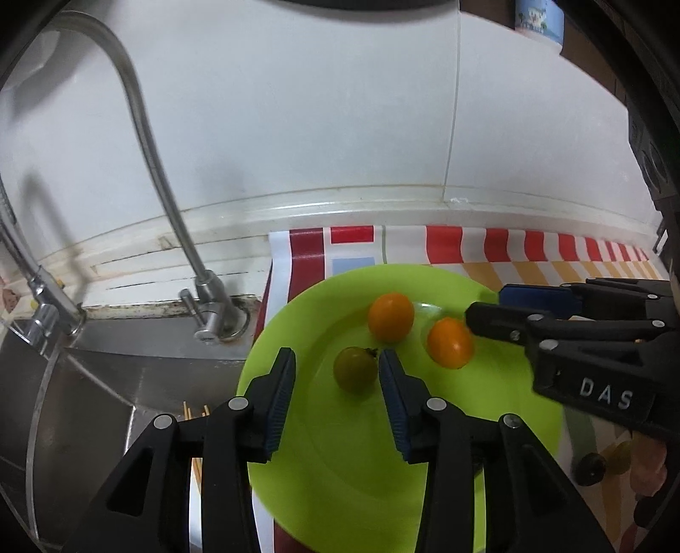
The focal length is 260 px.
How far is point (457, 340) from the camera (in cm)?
15.4
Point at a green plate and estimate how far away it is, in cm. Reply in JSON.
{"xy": [338, 486], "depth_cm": 11.4}
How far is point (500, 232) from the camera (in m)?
0.248
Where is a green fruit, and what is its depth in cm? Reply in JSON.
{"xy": [355, 367], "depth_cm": 14.8}
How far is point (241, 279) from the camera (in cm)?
24.6
